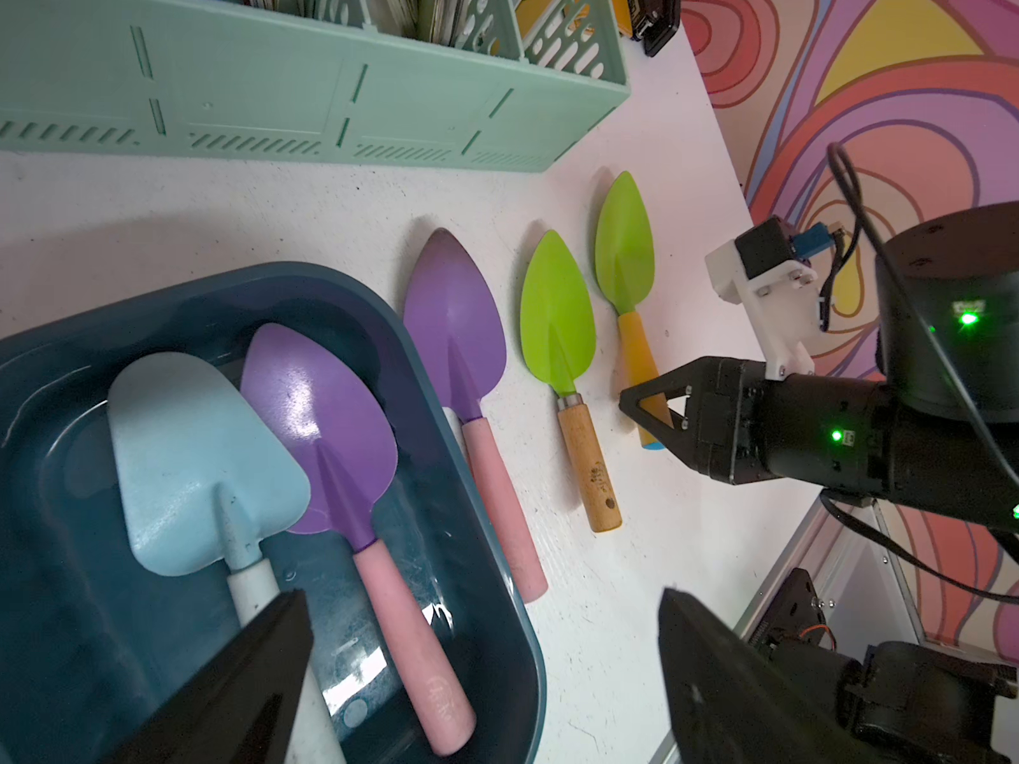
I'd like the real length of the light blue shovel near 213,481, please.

around 10.6 centimeters

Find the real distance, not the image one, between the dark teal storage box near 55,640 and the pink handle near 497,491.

around 19.8 centimeters

